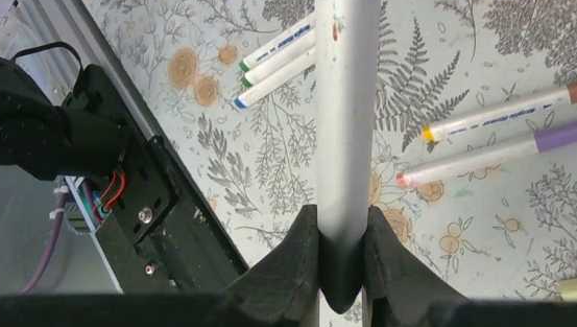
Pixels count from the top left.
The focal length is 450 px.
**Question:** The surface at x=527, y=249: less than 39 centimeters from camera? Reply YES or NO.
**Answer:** YES.

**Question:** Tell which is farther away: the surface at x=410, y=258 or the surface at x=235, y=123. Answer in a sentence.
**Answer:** I'd go with the surface at x=235, y=123.

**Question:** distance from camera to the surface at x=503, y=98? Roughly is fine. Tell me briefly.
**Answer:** Close to 28 centimeters.

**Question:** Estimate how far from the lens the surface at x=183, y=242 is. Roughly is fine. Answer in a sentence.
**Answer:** The depth is 42 centimeters.

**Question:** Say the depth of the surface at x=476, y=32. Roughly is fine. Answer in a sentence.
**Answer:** That's 29 centimeters.

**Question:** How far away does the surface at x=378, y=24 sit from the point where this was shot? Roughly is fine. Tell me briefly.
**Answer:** 9 centimeters.

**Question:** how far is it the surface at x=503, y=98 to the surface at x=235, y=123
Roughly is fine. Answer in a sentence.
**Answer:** The distance is about 22 centimeters.

